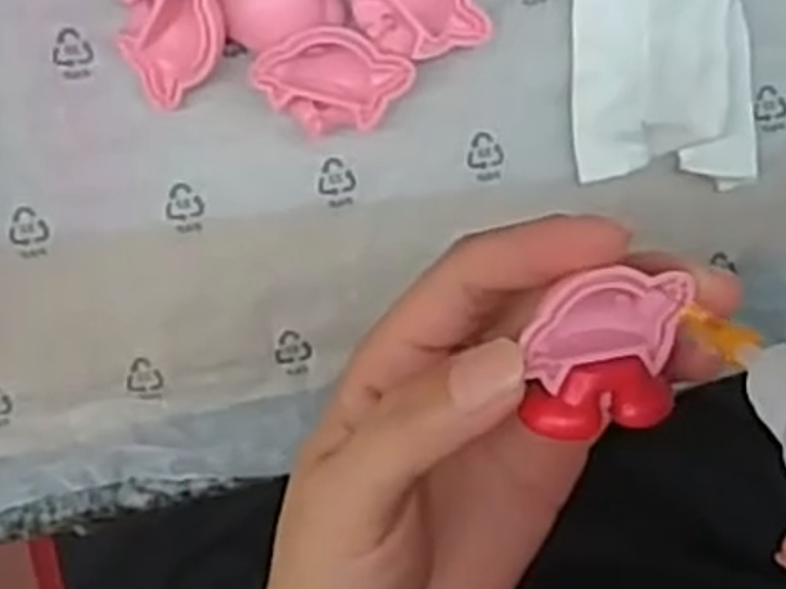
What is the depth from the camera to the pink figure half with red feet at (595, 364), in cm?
23.8
